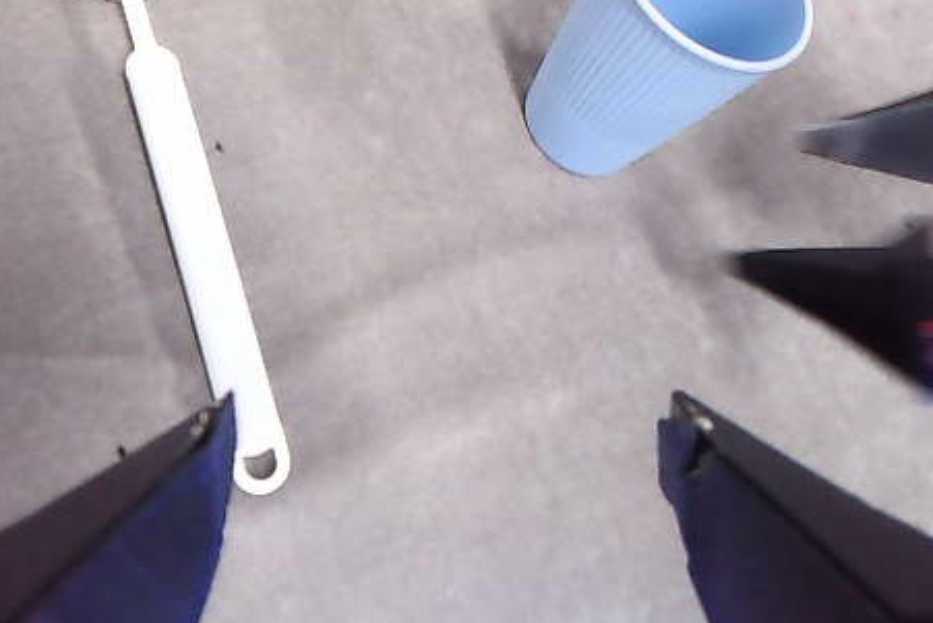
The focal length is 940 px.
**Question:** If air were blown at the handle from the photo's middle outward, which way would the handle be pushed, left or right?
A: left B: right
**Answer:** A: left

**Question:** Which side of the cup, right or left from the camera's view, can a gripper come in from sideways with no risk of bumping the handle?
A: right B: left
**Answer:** A: right

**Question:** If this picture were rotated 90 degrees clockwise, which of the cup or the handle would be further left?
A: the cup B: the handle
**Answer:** B: the handle

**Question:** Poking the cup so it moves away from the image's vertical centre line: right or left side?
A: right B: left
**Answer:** B: left

